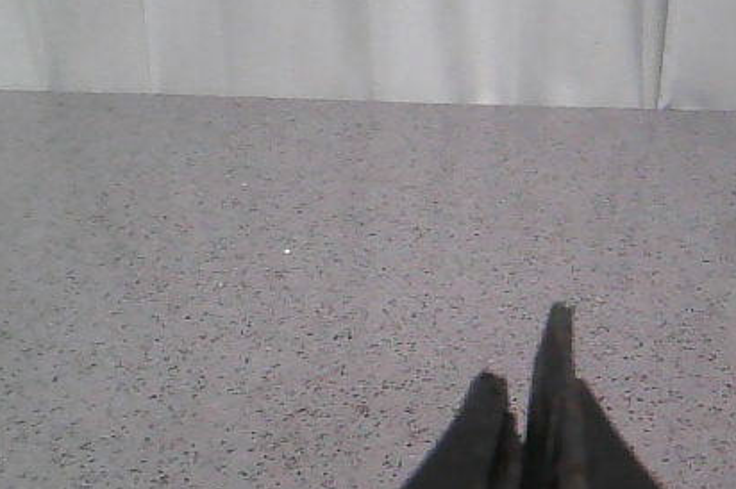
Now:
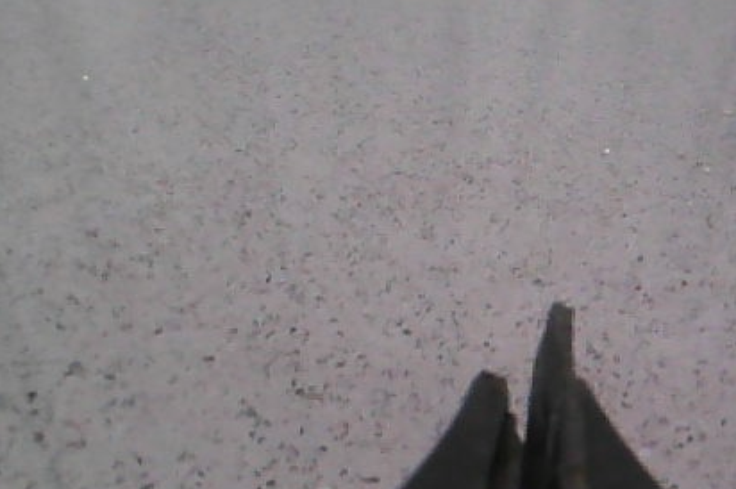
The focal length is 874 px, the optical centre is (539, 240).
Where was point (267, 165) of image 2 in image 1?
[178, 411]
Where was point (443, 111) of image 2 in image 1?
[342, 321]
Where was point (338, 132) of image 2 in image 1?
[244, 360]
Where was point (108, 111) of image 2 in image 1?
[26, 353]
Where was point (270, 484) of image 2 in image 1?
out of view
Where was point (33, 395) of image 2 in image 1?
out of view
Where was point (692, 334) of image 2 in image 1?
out of view
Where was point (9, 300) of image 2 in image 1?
out of view
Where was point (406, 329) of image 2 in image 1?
out of view
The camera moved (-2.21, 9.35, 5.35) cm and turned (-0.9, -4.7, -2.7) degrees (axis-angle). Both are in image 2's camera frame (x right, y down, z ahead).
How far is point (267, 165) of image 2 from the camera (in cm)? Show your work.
In image 1: (178, 411)
Lens distortion: small
Corrected for the turn = (178, 411) rotated by (0.9, 4.7, 2.7) degrees = (253, 377)
Disparity in y = 377 - 165 = 212 px
Pixels from centre = 377 - 240 = 137 px
Depth = (focal length * move down - pixels from centre * move ahead) / disparity = (874 * 9.35 - 137 * 5.35) / 212 = (8171.9 - 732.95) / 212 = 7438.95 / 212 = 35.1 cm
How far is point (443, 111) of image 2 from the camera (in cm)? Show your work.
In image 1: (342, 321)
Lens distortion: small
Corrected for the turn = (342, 321) rotated by (0.9, 4.7, 2.7) degrees = (413, 299)
Disparity in y = 299 - 111 = 188 px
Pixels from centre = 299 - 240 = 59 px
Depth = (focal length * move down - pixels from centre * move ahead) / disparity = (874 * 9.35 - 59 * 5.35) / 188 = (8171.9 - 315.65) / 188 = 7856.25 / 188 = 41.8 cm
